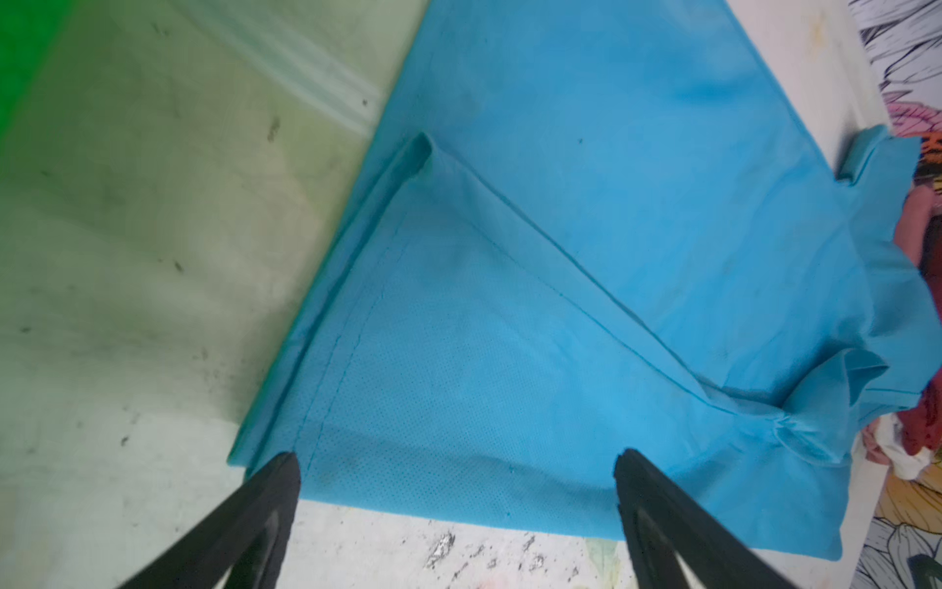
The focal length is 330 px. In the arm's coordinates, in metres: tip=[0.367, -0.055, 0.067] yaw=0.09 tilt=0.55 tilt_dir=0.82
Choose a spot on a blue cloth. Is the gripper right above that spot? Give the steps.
Blue cloth: at (610, 271)
Going straight down, the gripper lands at: (403, 397)
Gap right in the picture ≈ 0.119 m
Gap up in the picture ≈ 0.048 m
Picture right, in the arm's axes = (cos(yaw), sin(yaw)) = (cos(0.09), sin(0.09)) = (0.996, 0.090)
Picture up, in the arm's axes = (-sin(yaw), cos(yaw)) = (-0.090, 0.996)
Move = gap right × picture right + gap up × picture up = 0.119 × (0.996, 0.090) + 0.048 × (-0.090, 0.996) = (0.114, 0.059) m
Goal = tip + move = (0.367, -0.055) + (0.114, 0.059) = (0.481, 0.004) m
Length of the move = √(0.114² + 0.059²) = 0.128 m
Lined up (within 0.02 m)? 0.128 ≥ 0.02, so no
